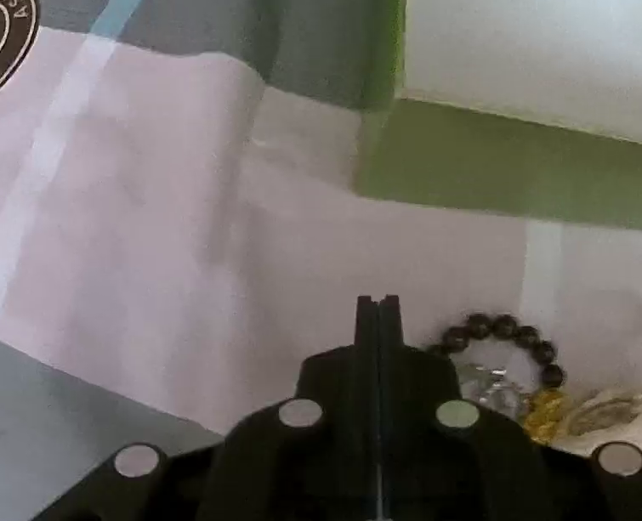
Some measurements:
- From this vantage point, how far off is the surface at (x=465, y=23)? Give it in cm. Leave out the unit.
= 21.7
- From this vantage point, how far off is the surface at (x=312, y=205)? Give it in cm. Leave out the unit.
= 18.9
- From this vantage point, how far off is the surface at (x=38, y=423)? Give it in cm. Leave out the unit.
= 16.0
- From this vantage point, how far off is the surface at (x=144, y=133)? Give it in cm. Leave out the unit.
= 18.9
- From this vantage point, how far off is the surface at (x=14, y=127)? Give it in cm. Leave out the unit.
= 18.5
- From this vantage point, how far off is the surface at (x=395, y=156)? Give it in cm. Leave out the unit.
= 15.6
